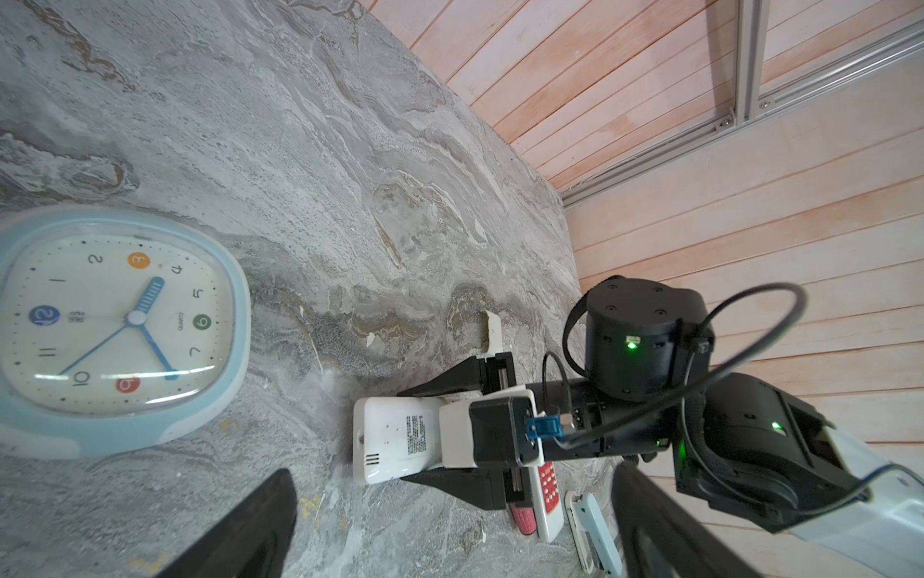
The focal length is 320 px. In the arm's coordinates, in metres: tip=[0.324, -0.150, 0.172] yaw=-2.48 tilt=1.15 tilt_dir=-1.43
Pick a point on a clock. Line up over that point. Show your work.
Clock: at (114, 325)
Spot straight below the gripper: (245, 476)
Error right in the image ≈ -0.078 m
Error up in the image ≈ 0.057 m
Image right, in the arm's axes = (cos(yaw), sin(yaw)) = (cos(-2.48), sin(-2.48)) = (-0.789, -0.614)
Image up, in the arm's axes = (-sin(yaw), cos(yaw)) = (0.614, -0.789)
Move = error right × image right + error up × image up = -0.078 × (-0.789, -0.614) + 0.057 × (0.614, -0.789) = (0.097, 0.003) m
Target = tip + move = (0.324, -0.150) + (0.097, 0.003) = (0.421, -0.147) m
Distance to move = √(0.097² + 0.003²) = 0.097 m
Lined up before the move (within 0.02 m)? 0.097 ≥ 0.02, so no
